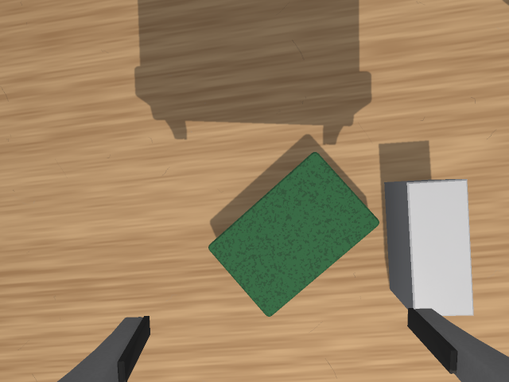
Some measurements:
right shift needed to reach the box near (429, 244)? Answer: Yep.
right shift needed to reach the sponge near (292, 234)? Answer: Yep.
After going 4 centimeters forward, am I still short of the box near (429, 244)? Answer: Yep.
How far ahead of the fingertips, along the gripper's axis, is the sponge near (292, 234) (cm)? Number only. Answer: 11.3
